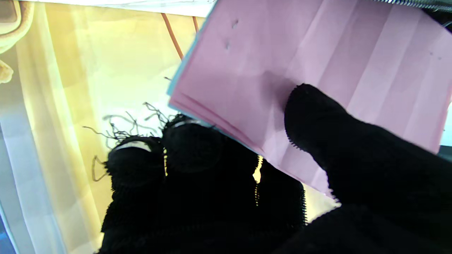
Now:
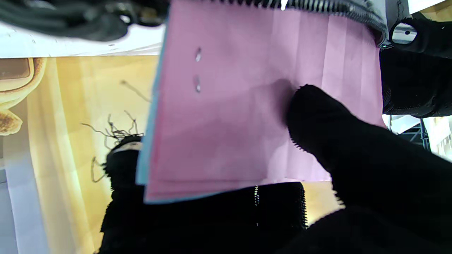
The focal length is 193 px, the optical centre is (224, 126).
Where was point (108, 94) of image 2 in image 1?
[103, 49]
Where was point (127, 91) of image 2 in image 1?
[123, 48]
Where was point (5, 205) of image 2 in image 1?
[2, 155]
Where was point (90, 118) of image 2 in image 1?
[86, 72]
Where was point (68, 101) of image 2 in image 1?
[61, 52]
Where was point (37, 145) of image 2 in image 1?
[31, 97]
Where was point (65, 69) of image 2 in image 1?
[56, 17]
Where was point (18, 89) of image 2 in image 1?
[6, 35]
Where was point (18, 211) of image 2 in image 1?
[16, 161]
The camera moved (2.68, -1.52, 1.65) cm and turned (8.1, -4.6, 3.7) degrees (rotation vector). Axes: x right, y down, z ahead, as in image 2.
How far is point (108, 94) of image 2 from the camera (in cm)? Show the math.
In image 1: (103, 49)
Lens distortion: small
Corrected for the turn = (103, 49) rotated by (-8.1, 4.6, -3.7) degrees = (124, 88)
Parallax in x = 124 - 108 = 16 px
Pixels from centre = 124 - 224 = -100 px
Depth = (focal length · move right - pixels from centre · move ahead) / parallax = (193 · 2.68 - (-100) · 1.65) / 16 = (517.24 - (-165)) / 16 = 682.24 / 16 = 42.6 cm
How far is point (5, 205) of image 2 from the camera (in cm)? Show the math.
In image 1: (2, 155)
Lens distortion: too large to triangulate
Estimated depth ≈ 31.3 cm
